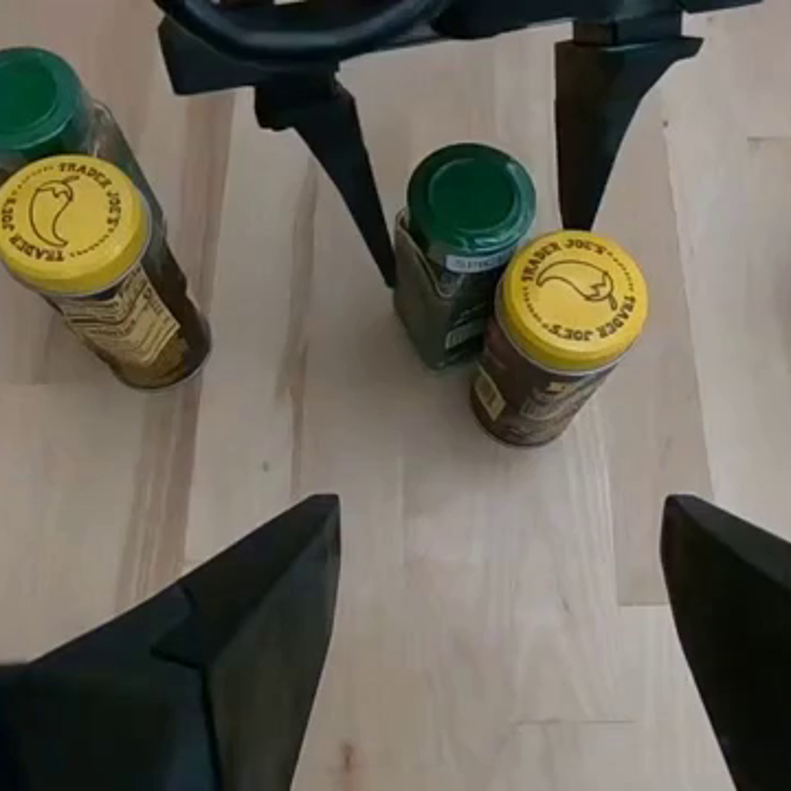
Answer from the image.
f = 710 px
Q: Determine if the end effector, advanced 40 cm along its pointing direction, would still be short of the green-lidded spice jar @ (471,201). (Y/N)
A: N
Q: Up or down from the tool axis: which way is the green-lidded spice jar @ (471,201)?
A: up
